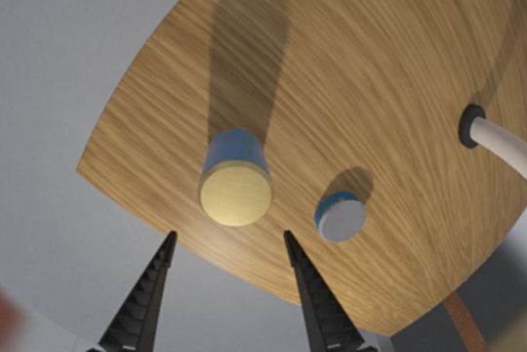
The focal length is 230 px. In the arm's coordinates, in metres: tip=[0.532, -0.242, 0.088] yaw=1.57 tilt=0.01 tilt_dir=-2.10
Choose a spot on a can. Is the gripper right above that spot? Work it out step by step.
Can: pixel (235, 180)
Spot straight below the gripper: (230, 197)
Error right in the picture ≈ 0.004 m
Error up in the picture ≈ 0.019 m
Picture right, in the arm's axes = (cos(yaw), sin(yaw)) = (cos(1.57), sin(1.57)) = (0.001, 1.000)
Picture up, in the arm's axes = (-sin(yaw), cos(yaw)) = (-1.000, 0.001)
Move = error right · picture right + error up · picture up = 0.004 · (0.001, 1.000) + 0.019 · (-1.000, 0.001) = (-0.019, 0.004) m
New position = tip + move = (0.532, -0.242) + (-0.019, 0.004) = (0.513, -0.238) m
Distance to move = √((-0.019)² + 0.004²) = 0.019 m
Lined up (within 0.02 m)? 0.019 < 0.02, so yes
